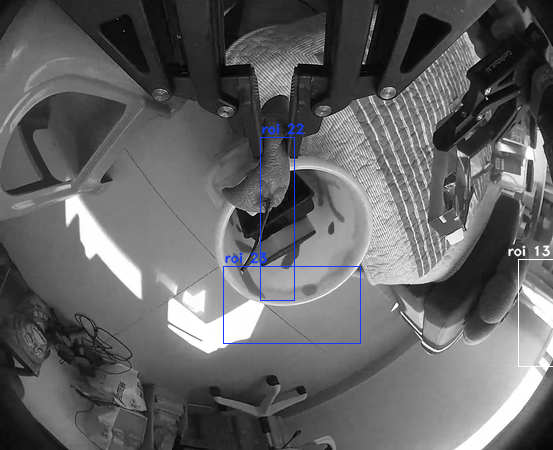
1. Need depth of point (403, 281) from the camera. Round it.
Depth: 15 inches.
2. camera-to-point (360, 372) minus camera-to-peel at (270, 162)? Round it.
My estimate is 38 inches.
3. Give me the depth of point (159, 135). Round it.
Depth: 17 inches.
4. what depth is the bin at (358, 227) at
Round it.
10 inches.
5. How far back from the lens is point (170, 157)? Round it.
Somewhere near 18 inches.
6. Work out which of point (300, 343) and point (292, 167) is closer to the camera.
Going with point (292, 167).
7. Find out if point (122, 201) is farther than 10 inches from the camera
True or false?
True.
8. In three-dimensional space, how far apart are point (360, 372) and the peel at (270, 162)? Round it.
That's roughly 65 inches.
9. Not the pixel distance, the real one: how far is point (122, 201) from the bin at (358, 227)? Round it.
Approximately 21 inches.
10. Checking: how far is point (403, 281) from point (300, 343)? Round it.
Just about 23 inches.
